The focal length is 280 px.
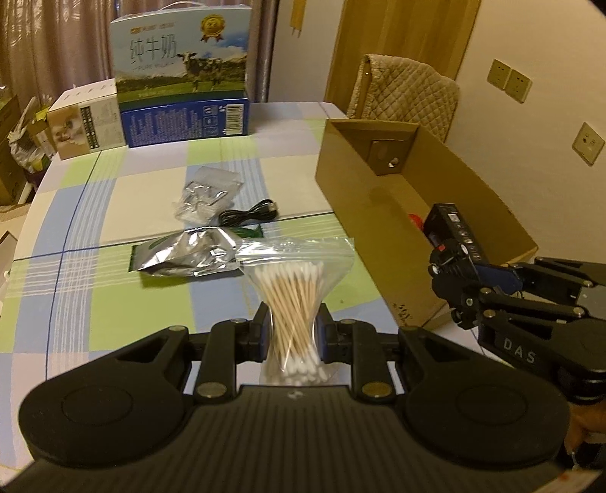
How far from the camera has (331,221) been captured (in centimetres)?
46.1

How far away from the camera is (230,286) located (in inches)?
14.02

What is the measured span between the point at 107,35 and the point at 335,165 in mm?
1474

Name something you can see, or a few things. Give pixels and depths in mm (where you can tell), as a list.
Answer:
- milk carton case (181, 76): 451 mm
- black USB cable (249, 214)
- silver foil pouch (189, 254): 343 mm
- cardboard box (363, 212): 378 mm
- crumpled clear packet (206, 193)
- small box (85, 121): 438 mm

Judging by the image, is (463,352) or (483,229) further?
(483,229)

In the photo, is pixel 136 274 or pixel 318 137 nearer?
pixel 136 274

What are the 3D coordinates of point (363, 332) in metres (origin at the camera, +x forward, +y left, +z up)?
(0.095, -0.024, -0.033)

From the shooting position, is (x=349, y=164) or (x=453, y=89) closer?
(x=349, y=164)

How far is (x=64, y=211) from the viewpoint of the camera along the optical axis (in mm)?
387

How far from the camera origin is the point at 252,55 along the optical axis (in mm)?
1260

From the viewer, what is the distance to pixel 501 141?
0.693 m

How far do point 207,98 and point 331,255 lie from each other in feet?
1.635

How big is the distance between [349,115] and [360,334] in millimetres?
858

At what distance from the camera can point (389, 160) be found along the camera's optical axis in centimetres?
54.2

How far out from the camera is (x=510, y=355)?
0.318 ft

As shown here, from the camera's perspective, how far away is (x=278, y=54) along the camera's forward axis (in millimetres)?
1181

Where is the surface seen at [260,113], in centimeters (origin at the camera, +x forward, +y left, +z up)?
(68.3, 9.1, 33.3)

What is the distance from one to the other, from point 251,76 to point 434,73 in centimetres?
99.7
